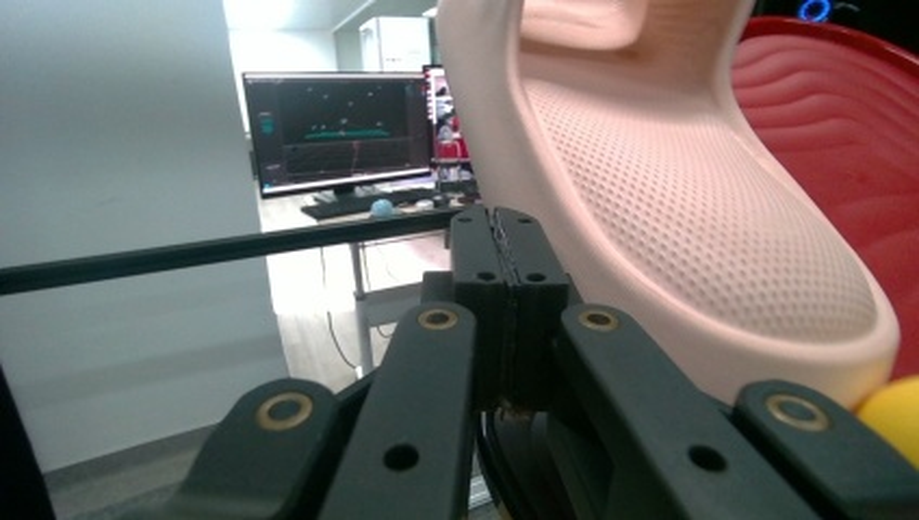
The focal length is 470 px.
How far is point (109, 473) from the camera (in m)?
1.380
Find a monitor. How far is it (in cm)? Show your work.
Pixel: (339, 126)
Endpoints: (253, 135), (428, 124)
Apparent size = √((428 − 253)² + (135 − 124)²) = 175 px
Actual size ≈ 59.3 cm
Depth = focal length × actual size ÷ apparent size = 470 × 59.3 ÷ 175 = 159.3 cm
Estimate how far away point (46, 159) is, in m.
1.162
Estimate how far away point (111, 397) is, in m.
1.355
